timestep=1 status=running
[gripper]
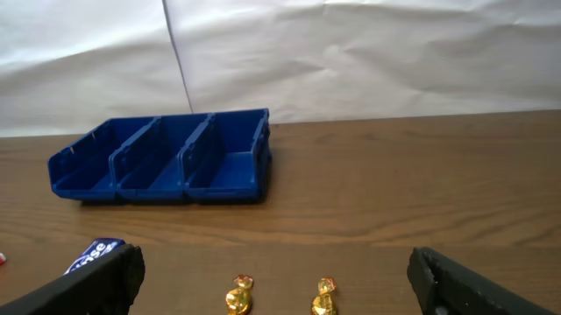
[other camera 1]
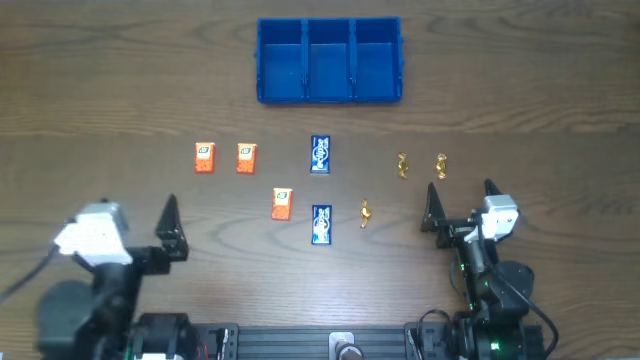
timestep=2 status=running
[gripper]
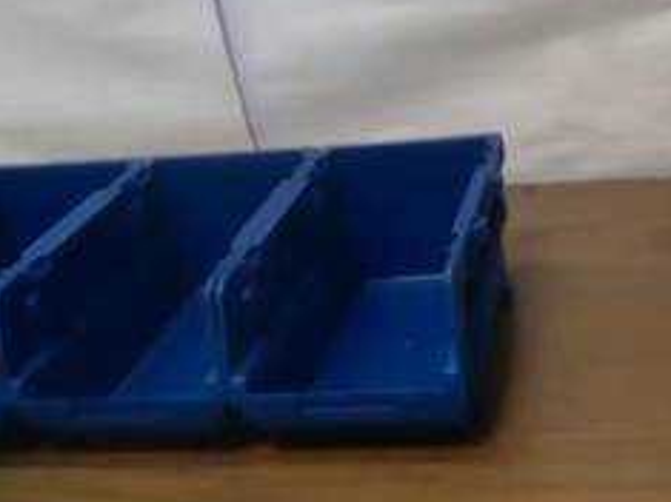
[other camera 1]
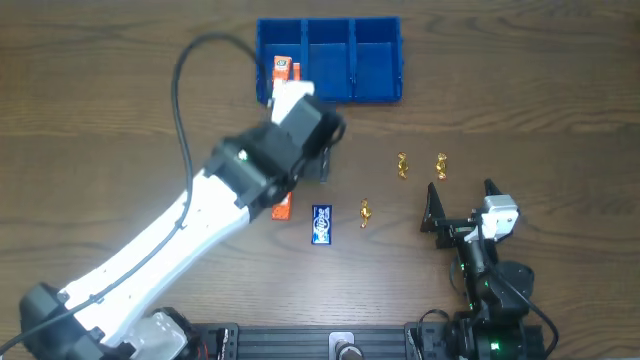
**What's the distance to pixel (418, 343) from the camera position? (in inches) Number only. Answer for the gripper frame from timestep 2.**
18.2

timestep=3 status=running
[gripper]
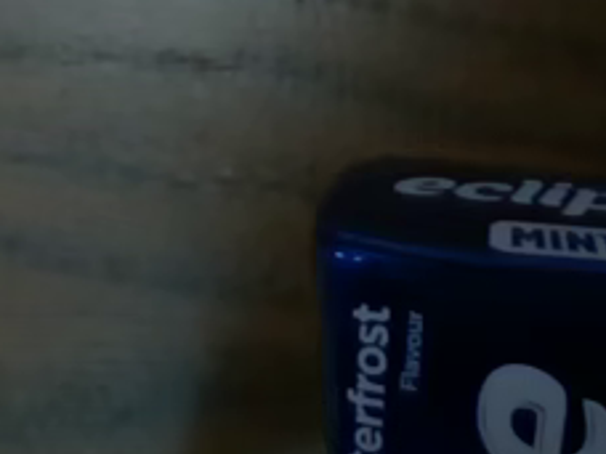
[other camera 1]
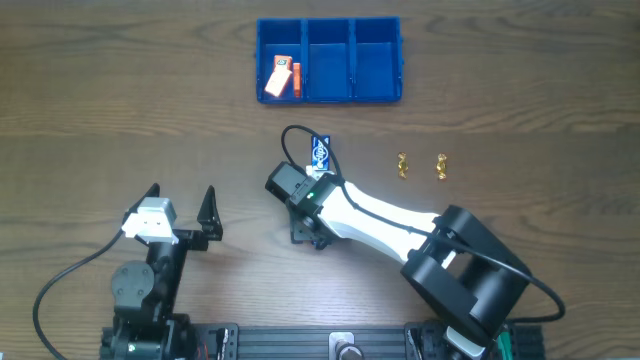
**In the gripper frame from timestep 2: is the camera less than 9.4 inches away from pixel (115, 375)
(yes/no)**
no

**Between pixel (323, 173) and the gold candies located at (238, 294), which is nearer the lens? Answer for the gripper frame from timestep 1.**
gold candies located at (238, 294)

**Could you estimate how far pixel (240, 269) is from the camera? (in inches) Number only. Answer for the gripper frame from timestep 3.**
3.5

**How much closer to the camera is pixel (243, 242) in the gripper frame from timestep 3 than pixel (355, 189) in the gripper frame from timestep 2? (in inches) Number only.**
16.6

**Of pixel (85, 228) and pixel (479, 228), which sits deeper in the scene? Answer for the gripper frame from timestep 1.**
pixel (85, 228)

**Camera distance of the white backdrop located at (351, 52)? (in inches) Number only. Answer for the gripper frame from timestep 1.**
20.6

